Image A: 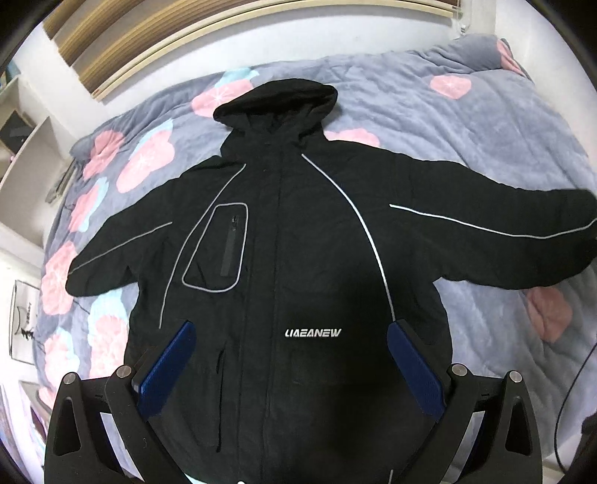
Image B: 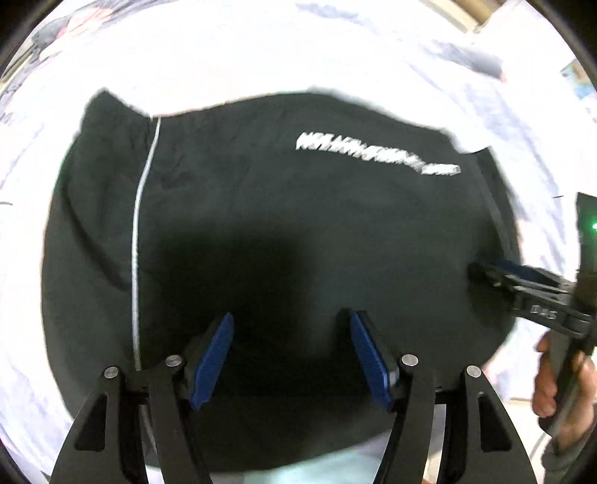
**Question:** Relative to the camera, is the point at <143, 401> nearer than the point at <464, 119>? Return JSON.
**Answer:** {"value": true}

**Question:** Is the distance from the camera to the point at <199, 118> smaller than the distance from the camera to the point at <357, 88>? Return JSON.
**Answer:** {"value": true}

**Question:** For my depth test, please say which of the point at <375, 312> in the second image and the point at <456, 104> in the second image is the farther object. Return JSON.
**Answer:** {"value": "point at <456, 104> in the second image"}

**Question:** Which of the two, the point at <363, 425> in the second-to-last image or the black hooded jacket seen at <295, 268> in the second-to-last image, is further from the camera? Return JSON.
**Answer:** {"value": "black hooded jacket seen at <295, 268> in the second-to-last image"}

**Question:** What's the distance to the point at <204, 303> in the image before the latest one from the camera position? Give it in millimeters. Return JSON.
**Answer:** {"value_mm": 354}

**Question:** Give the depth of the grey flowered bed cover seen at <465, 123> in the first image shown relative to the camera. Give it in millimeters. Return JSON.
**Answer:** {"value_mm": 368}

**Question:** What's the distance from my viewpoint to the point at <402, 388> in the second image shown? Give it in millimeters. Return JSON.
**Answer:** {"value_mm": 64}

